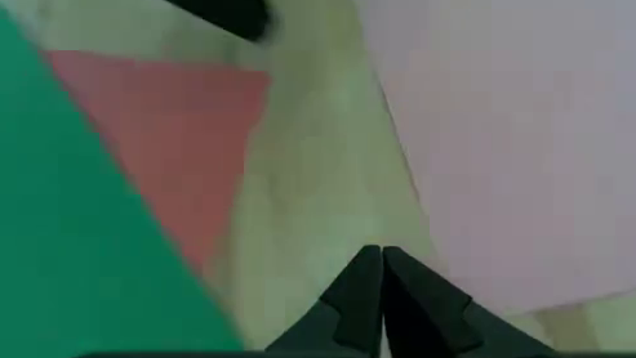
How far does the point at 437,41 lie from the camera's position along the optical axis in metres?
0.20

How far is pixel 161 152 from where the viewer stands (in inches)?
6.96

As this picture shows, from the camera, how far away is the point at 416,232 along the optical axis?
15.0cm

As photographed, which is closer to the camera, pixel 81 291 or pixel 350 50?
pixel 81 291

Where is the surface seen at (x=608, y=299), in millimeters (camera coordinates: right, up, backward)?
(97, -40, -131)

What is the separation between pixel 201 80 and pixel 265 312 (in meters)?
0.11

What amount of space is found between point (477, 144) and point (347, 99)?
59 millimetres

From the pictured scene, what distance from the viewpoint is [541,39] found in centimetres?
19.8

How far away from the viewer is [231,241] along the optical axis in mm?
154

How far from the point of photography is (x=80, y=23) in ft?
0.73

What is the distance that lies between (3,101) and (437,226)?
0.20m

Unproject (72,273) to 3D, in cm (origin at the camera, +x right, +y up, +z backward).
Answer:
(-8.6, -3.3, -15.0)

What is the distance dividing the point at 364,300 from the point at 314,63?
0.488ft

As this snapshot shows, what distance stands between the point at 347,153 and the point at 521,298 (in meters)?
0.08

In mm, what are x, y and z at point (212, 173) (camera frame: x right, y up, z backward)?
(-42, 2, -170)

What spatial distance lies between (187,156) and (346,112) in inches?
2.71

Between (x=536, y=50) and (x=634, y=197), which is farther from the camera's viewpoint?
(x=536, y=50)

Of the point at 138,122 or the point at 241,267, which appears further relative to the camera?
the point at 138,122

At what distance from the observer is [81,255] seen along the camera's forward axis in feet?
0.51

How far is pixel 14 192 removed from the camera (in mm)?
170

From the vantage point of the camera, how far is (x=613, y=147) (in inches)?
6.39
